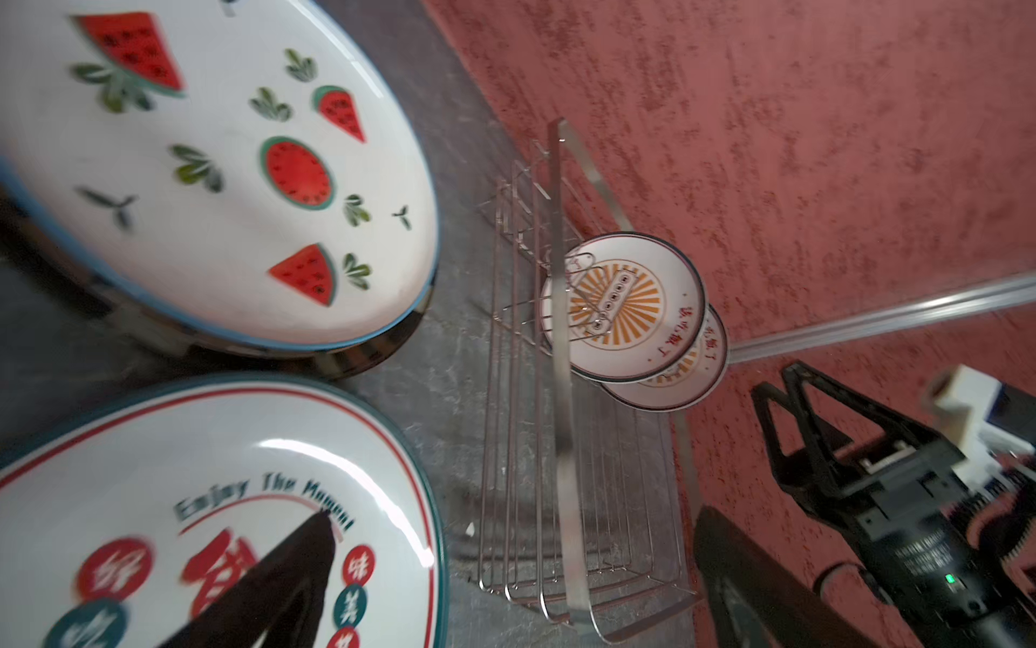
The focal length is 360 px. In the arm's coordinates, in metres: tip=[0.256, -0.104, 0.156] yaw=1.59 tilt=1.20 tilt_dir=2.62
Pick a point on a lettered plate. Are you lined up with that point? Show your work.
Lettered plate: pixel (145, 507)
Going straight down, the gripper lands at: (273, 527)
Error right in the picture ≈ -0.047 m
Error up in the picture ≈ 0.007 m
Picture right, in the arm's axes = (cos(yaw), sin(yaw)) = (cos(1.59), sin(1.59)) = (-0.019, 1.000)
Picture up, in the arm's axes = (-sin(yaw), cos(yaw)) = (-1.000, -0.019)
Move = error right × picture right + error up × picture up = -0.047 × (-0.019, 1.000) + 0.007 × (-1.000, -0.019) = (-0.006, -0.047) m
New position = tip + move = (0.256, -0.104) + (-0.006, -0.047) = (0.250, -0.151) m
Distance to move = √((-0.006)² + (-0.047)²) = 0.047 m
Lined up (within 0.02 m)? 0.047 ≥ 0.02, so no
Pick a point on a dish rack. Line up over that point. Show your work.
Dish rack: pixel (580, 536)
Going straight down, the gripper lands at: (273, 527)
Error right in the picture ≈ 0.117 m
Error up in the picture ≈ -0.006 m
Picture right, in the arm's axes = (cos(yaw), sin(yaw)) = (cos(1.59), sin(1.59)) = (-0.019, 1.000)
Picture up, in the arm's axes = (-sin(yaw), cos(yaw)) = (-1.000, -0.019)
Move = error right × picture right + error up × picture up = 0.117 × (-0.019, 1.000) + (-0.006) × (-1.000, -0.019) = (0.004, 0.117) m
New position = tip + move = (0.256, -0.104) + (0.004, 0.117) = (0.260, 0.013) m
Distance to move = √(0.004² + 0.117²) = 0.117 m
Lined up before moving (within 0.02 m)? 0.117 ≥ 0.02, so no
